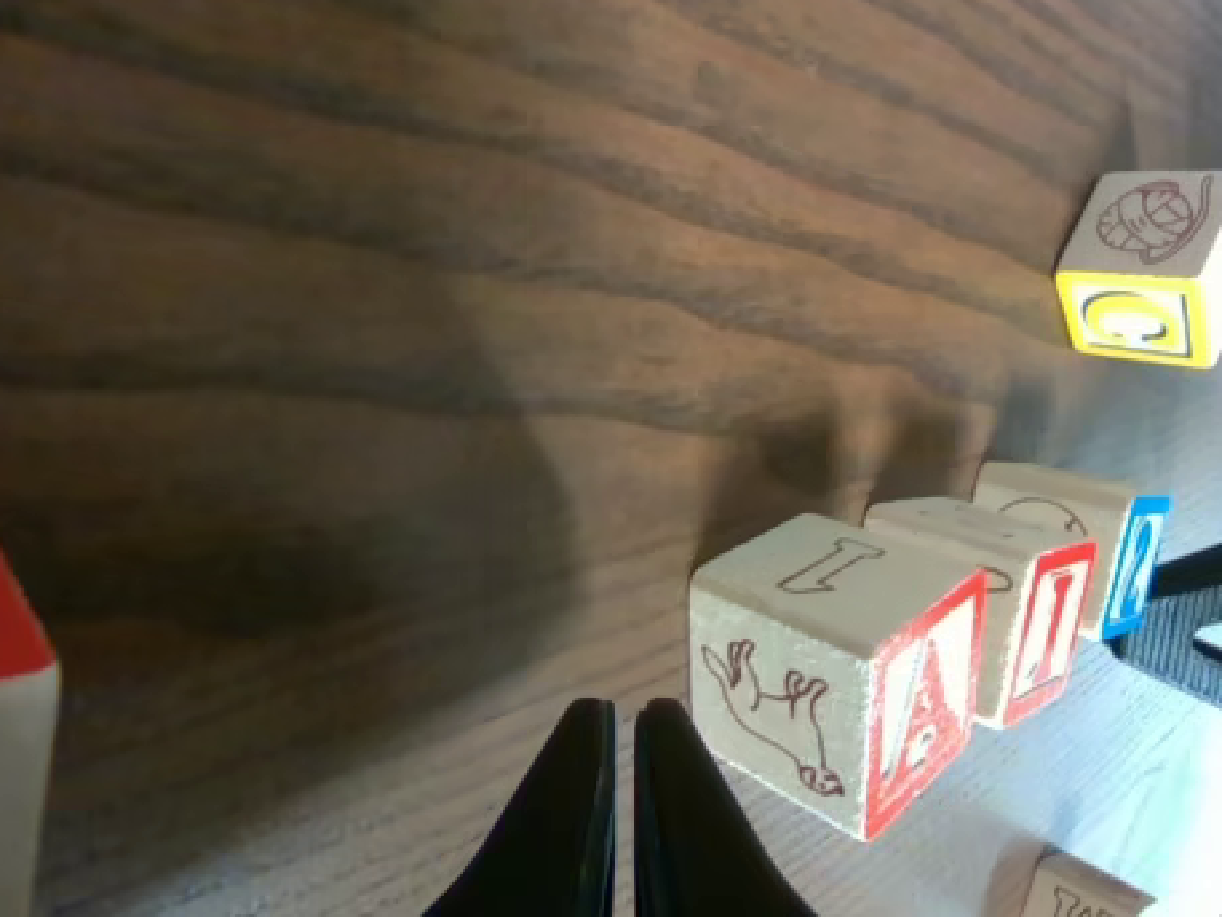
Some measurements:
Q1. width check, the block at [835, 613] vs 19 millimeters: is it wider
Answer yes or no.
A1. Yes.

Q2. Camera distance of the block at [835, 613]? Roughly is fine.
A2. 111 millimeters.

